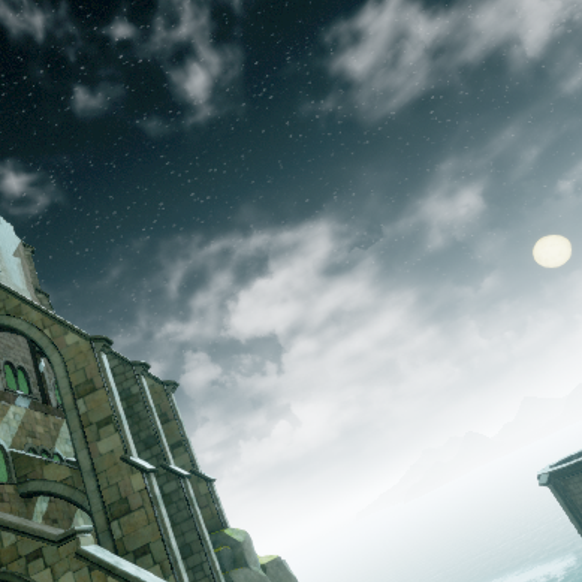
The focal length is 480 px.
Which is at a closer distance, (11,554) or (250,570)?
(11,554)

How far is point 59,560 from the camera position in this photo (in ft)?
43.6

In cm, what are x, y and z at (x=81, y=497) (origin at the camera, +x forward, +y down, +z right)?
(1808, 839, -849)

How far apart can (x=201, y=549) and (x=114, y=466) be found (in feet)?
19.5

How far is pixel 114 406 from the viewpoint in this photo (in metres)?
19.6

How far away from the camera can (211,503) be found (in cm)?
2543

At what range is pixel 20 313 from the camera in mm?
22043

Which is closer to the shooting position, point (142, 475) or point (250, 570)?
point (142, 475)

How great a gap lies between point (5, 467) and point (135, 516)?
20.3 feet

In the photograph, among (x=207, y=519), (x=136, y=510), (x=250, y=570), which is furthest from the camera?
(x=207, y=519)

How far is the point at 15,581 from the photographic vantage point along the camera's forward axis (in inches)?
519

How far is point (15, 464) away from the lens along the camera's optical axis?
749 inches

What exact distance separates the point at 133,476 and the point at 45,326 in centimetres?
848

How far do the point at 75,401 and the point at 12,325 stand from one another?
5436 millimetres

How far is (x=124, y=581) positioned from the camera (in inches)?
505

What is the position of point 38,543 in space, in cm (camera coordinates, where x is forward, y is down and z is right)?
(1357, 782, -780)

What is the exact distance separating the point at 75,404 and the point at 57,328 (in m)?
3.94

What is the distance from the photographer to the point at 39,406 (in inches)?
912

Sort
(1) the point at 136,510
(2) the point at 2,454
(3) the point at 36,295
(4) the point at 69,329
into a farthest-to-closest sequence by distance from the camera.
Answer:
(3) the point at 36,295, (4) the point at 69,329, (2) the point at 2,454, (1) the point at 136,510

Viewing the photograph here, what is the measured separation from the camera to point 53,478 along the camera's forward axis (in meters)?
18.6

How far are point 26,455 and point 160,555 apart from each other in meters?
7.43

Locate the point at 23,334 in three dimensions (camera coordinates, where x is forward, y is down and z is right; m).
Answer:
(21.58, 2.13, -12.75)

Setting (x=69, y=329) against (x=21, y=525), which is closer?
(x=21, y=525)
